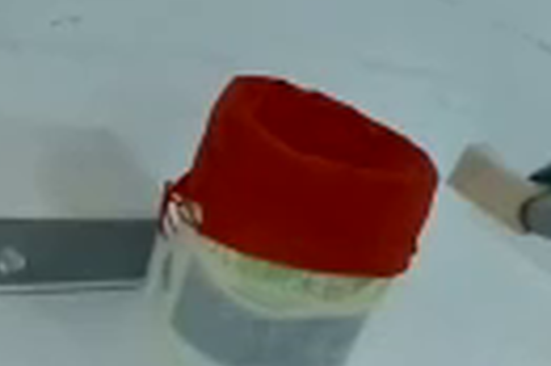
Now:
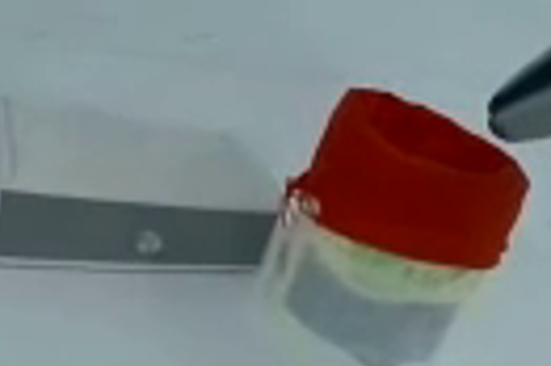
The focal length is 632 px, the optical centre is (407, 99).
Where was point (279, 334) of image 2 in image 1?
[166, 357]
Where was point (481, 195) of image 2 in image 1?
[386, 194]
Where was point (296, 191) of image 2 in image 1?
[175, 197]
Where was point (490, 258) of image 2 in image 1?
[397, 265]
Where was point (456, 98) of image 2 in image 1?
[353, 84]
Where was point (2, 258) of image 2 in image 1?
out of view
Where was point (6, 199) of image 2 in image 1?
out of view
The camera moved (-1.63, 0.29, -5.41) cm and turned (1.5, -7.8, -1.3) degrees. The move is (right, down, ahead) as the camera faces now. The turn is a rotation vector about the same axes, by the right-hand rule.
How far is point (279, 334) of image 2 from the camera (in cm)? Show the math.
Same point in image 1: (166, 357)
Lens distortion: too large to triangulate
Depth by eye: about 48.4 cm
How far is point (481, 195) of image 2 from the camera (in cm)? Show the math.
Same point in image 1: (386, 194)
Lens distortion: small
With the camera's turn undone = (386, 194) rotated by (-1.5, 7.8, 1.3) degrees = (470, 212)
Disparity in y = 212 - 195 = 17 px
Pixels from centre = 212 - 99 = 113 px
Depth = (focal length * move down - pixels from centre * move ahead) / disparity = (632 * 0.29 - 113 * (-5.41)) / 17 = (183.28 - (-611.33)) / 17 = 794.61 / 17 = 46.7 cm
